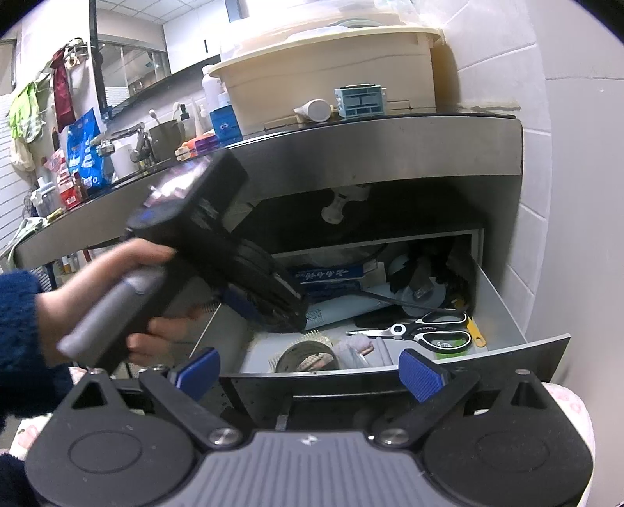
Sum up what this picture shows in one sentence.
A person holds a dark device over a cluttered open drawer beneath a washroom-style counter, seen from behind a black gripper with blue pads.

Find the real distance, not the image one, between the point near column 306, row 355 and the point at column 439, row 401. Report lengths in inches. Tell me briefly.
I get 12.9 inches.

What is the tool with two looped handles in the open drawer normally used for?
Cutting things such as paper

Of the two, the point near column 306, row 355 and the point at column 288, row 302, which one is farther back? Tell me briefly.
The point near column 306, row 355 lies farther out.

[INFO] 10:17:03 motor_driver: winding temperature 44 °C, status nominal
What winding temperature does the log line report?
44 °C

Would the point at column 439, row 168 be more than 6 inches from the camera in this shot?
Yes

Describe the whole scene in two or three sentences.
A hand in a dark blue sleeve holds a dark handheld device in front of an open drawer filled with assorted items, including scissors. Above the drawer is a counter with a faucet, bottles and a large cream-coloured tub, with a mirror on the wall behind. Black and grey gripper parts with blue pads fill the bottom of the view.

